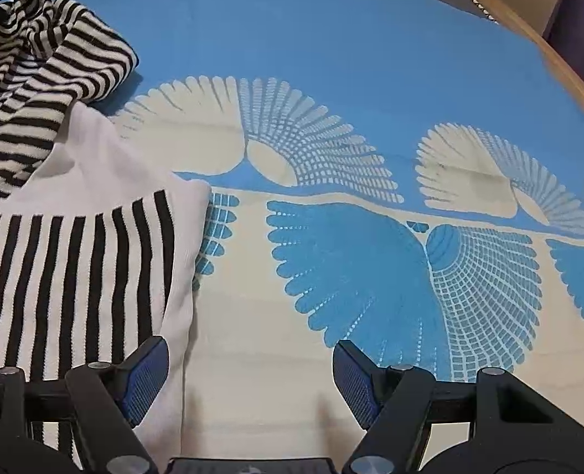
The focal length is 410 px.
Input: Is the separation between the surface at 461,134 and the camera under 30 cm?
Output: No.
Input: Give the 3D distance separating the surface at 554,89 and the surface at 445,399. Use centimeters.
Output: Around 81.7 cm.
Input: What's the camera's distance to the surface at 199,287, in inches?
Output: Around 10.2 in.
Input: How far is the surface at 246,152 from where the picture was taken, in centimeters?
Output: Around 34.5 cm.
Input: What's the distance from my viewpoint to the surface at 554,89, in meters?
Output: Around 0.655 m.
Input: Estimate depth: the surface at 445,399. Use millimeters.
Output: Around 83 mm.
